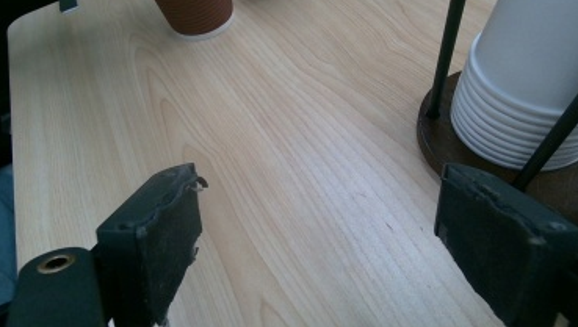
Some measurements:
Q: Seen from the camera, which is farther off, the surface at column 46, row 94 or the surface at column 494, row 35?
A: The surface at column 46, row 94.
Q: Give me the range from the camera to the brown cup at column 195, row 5.
A: Roughly 29.5 cm.
Q: how far away is the surface at column 497, row 119 from the camera in this shot
A: Roughly 16.7 cm.
Q: How far is the surface at column 57, row 107 from where the picture was taken?
A: Roughly 29.9 cm.
Q: So how far away from us is the surface at column 235, row 218 in this picture?
A: Roughly 20.7 cm.
